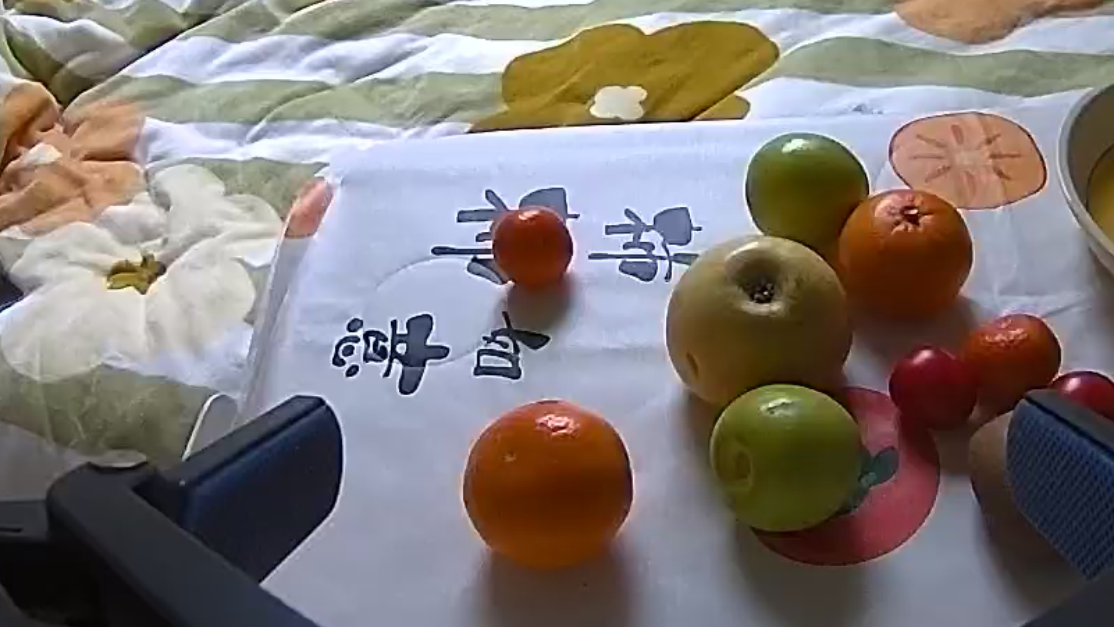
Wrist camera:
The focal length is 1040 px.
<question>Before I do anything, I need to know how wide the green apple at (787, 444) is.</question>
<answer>53 millimetres</answer>
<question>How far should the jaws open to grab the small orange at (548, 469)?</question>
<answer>60 millimetres</answer>
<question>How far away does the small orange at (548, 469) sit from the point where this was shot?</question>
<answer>348 millimetres</answer>
